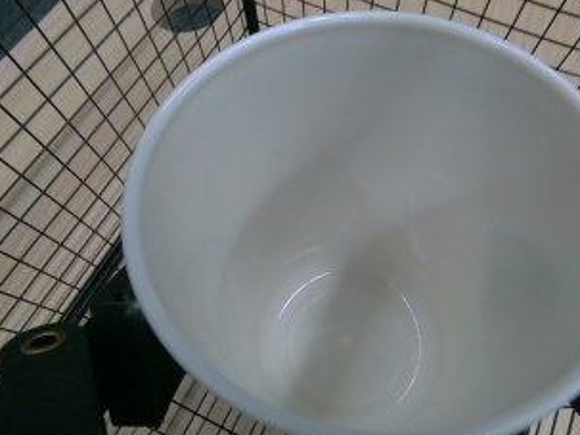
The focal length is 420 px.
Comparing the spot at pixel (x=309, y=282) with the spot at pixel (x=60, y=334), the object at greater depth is the spot at pixel (x=309, y=282).
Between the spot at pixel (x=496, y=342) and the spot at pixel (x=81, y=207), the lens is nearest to the spot at pixel (x=496, y=342).
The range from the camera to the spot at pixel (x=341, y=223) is 11.2 centimeters.
